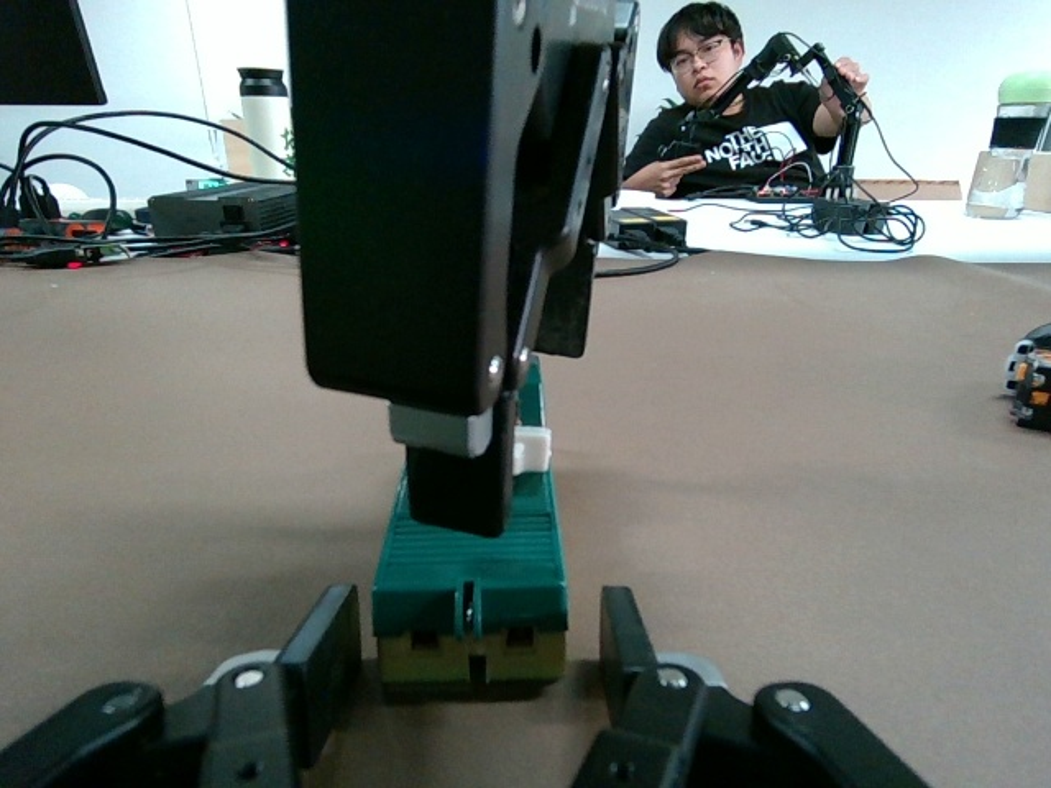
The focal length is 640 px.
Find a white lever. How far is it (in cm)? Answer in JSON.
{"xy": [529, 447], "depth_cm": 17.0}
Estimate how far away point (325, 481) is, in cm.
23.9
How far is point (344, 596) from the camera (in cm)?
14.7
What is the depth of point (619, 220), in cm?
75.6
